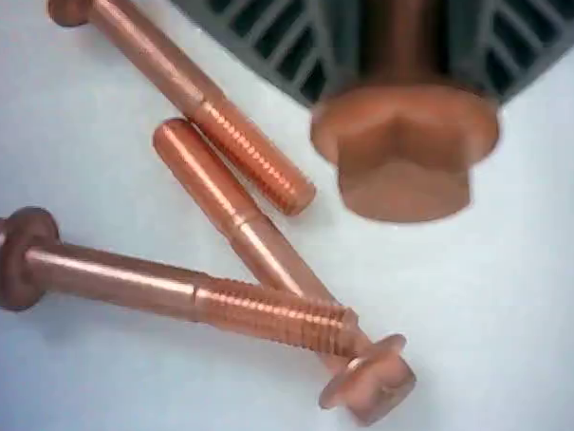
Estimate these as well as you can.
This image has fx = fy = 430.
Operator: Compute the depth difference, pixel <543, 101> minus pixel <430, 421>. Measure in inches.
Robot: about -1.6 inches
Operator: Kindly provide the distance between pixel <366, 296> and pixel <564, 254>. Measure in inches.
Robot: about 3.9 inches
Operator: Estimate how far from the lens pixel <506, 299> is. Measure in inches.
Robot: about 8.6 inches
